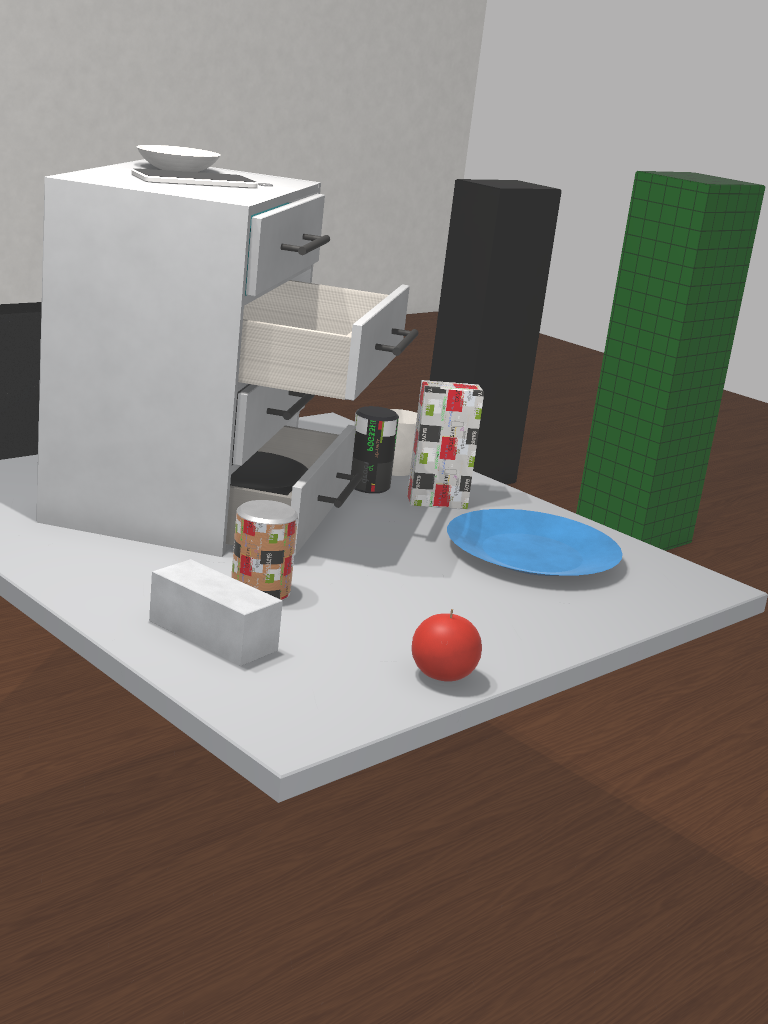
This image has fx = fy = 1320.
distance camera the can seen at (x=374, y=448)
1: 198 centimeters 2: 127 centimeters 3: 81 centimeters
Answer: 1
distance camera the spot at (x=480, y=881)
1: 354 centimeters 2: 236 centimeters
Answer: 2
distance camera the plate seen at (x=534, y=542)
1: 328 centimeters 2: 188 centimeters 3: 992 centimeters 4: 570 centimeters
Answer: 2
distance camera the phone seen at (x=193, y=178)
1: 169 centimeters 2: 77 centimeters
Answer: 1
